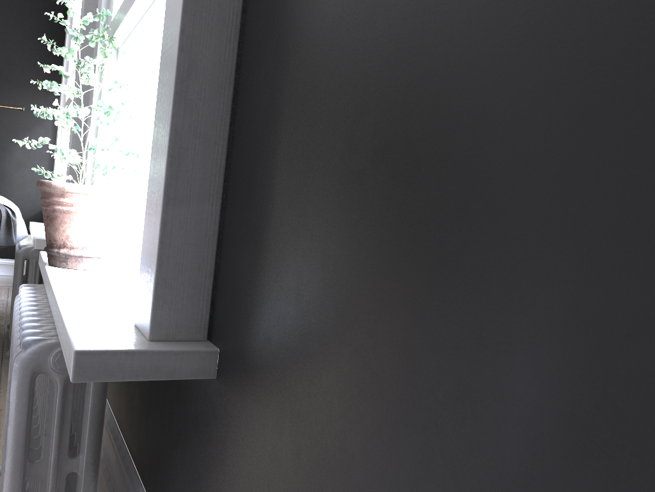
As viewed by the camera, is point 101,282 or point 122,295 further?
point 101,282

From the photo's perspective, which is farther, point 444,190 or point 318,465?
point 318,465

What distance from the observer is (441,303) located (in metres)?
0.62

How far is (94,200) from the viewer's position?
88.6 inches

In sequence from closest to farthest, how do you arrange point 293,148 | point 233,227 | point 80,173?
point 293,148
point 233,227
point 80,173

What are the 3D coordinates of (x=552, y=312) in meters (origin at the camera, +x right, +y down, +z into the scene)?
(0.20, 0.05, 0.50)

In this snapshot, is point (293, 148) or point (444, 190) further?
point (293, 148)

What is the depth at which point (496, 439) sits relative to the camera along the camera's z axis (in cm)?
54

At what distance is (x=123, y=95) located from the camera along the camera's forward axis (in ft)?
8.75

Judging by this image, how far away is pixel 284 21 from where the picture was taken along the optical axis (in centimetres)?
107

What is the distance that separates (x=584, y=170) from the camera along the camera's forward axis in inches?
18.9

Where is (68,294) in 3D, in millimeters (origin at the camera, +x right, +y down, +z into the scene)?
(-785, 112, 1720)

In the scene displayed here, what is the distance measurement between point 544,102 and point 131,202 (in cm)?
258

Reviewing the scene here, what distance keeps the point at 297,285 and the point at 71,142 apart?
323cm

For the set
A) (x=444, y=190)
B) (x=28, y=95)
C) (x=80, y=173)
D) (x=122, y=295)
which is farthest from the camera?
(x=28, y=95)

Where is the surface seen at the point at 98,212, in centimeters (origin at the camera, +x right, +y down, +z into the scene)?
(-92, -18, 227)

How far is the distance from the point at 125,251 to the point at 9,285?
505cm

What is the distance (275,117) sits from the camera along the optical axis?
3.53 feet

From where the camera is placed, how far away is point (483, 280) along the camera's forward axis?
57 centimetres

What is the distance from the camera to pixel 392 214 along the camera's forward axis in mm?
718

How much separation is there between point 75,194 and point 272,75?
4.68ft

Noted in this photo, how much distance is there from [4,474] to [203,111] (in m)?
1.13

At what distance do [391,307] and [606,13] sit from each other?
1.26 ft
